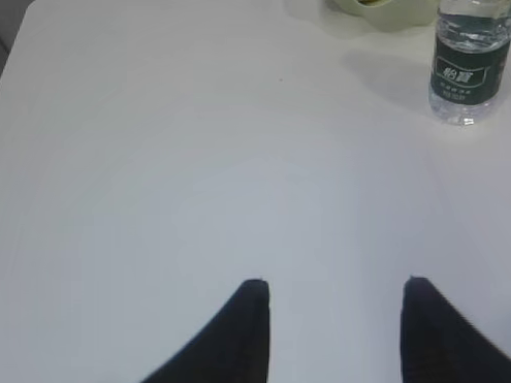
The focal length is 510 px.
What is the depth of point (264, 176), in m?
0.433
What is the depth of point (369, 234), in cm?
39.0
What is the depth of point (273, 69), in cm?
52.0
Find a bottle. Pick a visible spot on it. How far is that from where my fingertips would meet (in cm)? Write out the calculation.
Where the fingertips would meet: pixel (337, 331), depth ≈ 12.0 cm
Bottle: pixel (480, 4), depth ≈ 36.4 cm
Forward = object depth − fingertip depth = 36.4 − 12.0 = 24.4 cm
Right of the fingertips ≈ 10.7 cm
Down from the fingertips ≈ -16.1 cm
Total distance = √(forward² + right² + down²) = √(24.4² + 10.7² + (-16.1)²) = 31.1 cm
